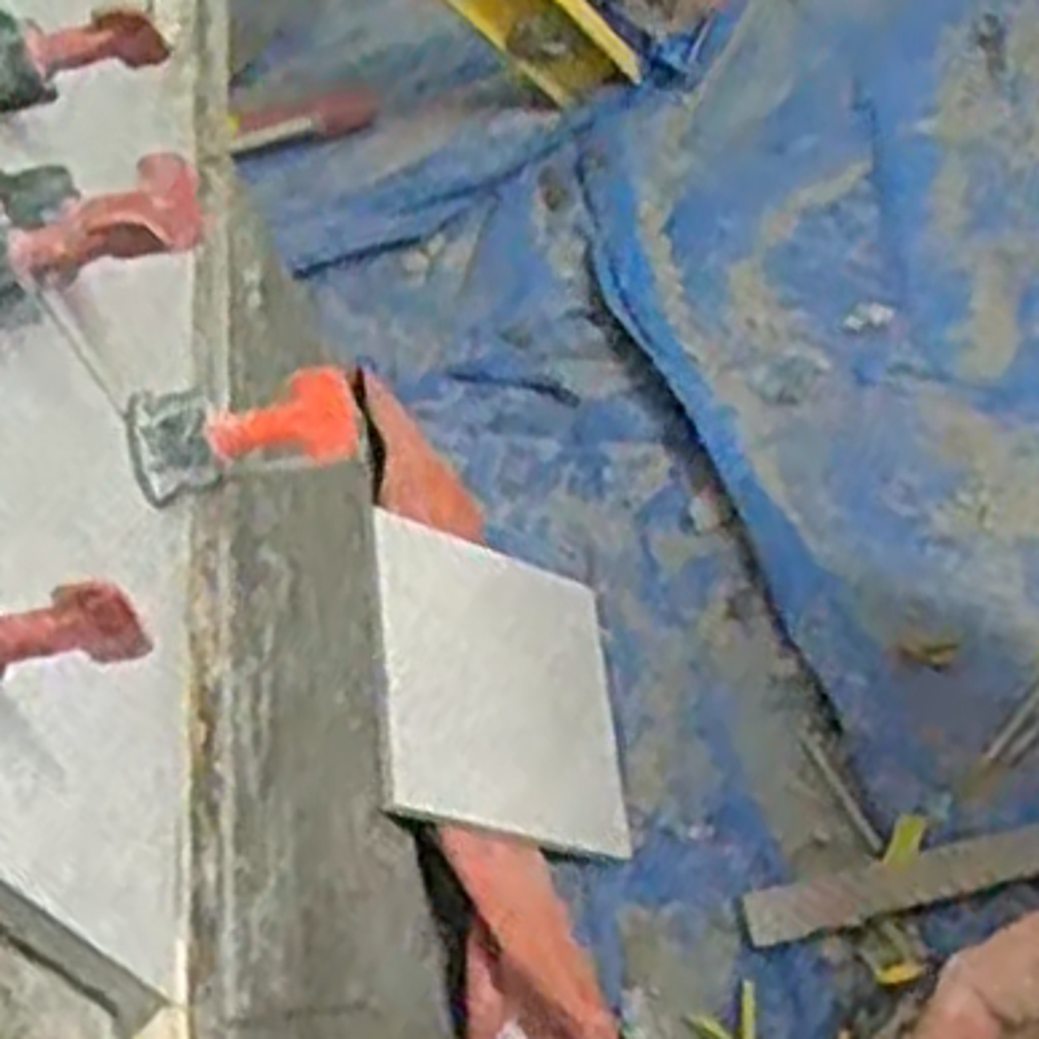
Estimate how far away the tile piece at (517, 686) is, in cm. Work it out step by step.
Edge pixels: (374, 510), (629, 857)
Actual size ~ 20.6 cm
Size in the image = sqrt((629 - 374)**2 + (857 - 510)**2) = 431 px
Focal length ~ 1750 px
Depth = focal length * actual size / size in the image = 1750 * 20.6 / 431 = 83.6 cm
